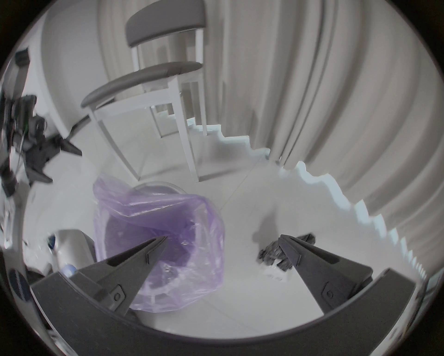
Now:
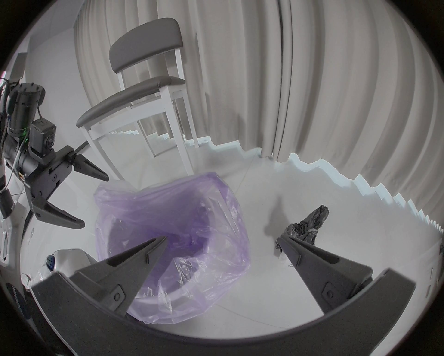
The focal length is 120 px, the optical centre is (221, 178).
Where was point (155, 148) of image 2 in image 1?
[163, 128]
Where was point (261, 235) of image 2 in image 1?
[248, 241]
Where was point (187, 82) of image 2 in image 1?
[205, 66]
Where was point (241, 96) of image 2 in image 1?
[259, 92]
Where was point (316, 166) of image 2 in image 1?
[321, 180]
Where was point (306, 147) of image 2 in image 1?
[316, 160]
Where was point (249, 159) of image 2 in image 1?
[255, 158]
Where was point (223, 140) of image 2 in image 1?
[233, 133]
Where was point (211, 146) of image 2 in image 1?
[220, 137]
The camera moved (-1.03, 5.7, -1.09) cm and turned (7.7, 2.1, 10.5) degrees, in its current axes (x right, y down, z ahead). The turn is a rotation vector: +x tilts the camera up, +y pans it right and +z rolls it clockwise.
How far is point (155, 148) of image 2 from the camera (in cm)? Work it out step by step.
Same point in image 1: (163, 128)
Lens distortion: too large to triangulate
Depth by eye ≈ 88.9 cm
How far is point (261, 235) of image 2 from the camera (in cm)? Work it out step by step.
Same point in image 1: (248, 241)
Lens distortion: too large to triangulate
Depth by eye ≈ 37.5 cm
